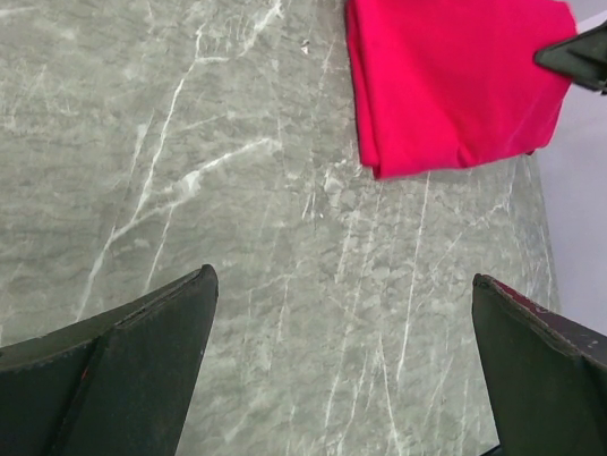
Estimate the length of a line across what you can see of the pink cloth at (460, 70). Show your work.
True size ≈ 21.0 cm
Edge pixels: (352, 70), (544, 70)
Size in pixels = 544 - 352 = 192 px
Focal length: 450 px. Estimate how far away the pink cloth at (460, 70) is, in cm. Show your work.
Depth = focal length * true size / size in pixels = 450 * 21.0 / 192 = 49.2 cm
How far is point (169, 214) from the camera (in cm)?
28.7
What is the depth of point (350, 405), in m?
0.37
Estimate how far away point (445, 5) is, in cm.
46.2
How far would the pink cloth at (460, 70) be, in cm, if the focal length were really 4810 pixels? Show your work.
Depth = focal length * true size / size in pixels = 4810 * 21.0 / 192 = 526.1 cm
